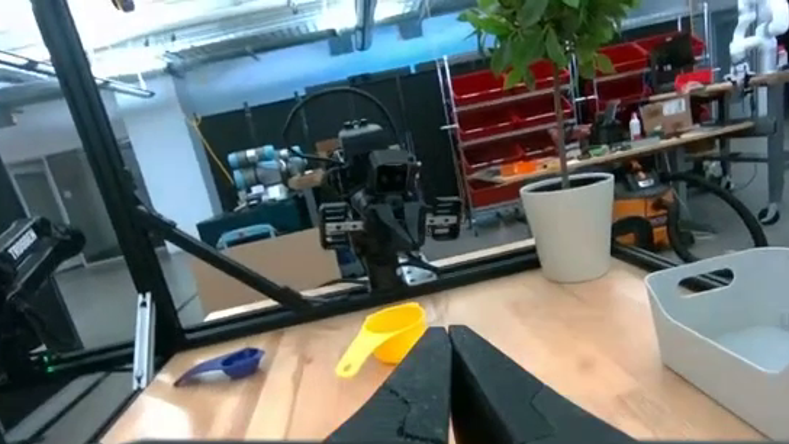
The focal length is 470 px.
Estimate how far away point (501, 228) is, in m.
3.909
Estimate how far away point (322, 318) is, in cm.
75.6
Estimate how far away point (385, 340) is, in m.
0.526
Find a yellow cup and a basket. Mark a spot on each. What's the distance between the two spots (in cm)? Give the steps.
Yellow cup: pixel (382, 346), depth ~ 53.6 cm
Basket: pixel (759, 334), depth ~ 44.6 cm
Offset in the image plane ~ 36.4 cm
Depth offset = 53.6 - 44.6 = 9.0 cm
Straight-line distance = sqrt(offset in the image plane**2 + depth offset**2) = sqrt(36.4**2 + 9.0**2) = 37.5 cm
